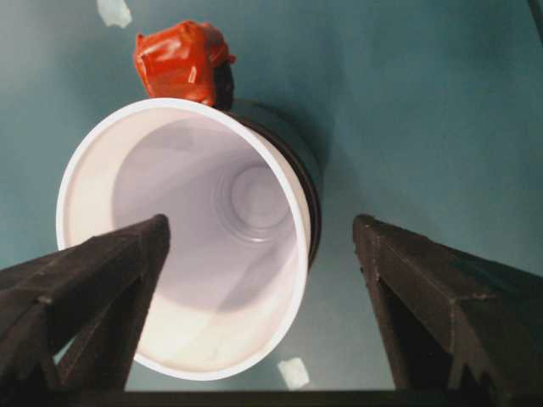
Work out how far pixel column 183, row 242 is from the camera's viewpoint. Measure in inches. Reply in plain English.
The camera is separated from pixel column 183, row 242 by 8.2 inches.
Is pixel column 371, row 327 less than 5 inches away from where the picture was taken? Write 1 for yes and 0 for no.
0
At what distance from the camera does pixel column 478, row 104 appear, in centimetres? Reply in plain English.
The range from the camera to pixel column 478, row 104 is 21.4 centimetres.
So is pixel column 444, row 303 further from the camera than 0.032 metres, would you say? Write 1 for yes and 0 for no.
1
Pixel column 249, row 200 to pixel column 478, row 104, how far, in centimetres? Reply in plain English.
The vector from pixel column 249, row 200 to pixel column 478, row 104 has a length of 10.3 centimetres.
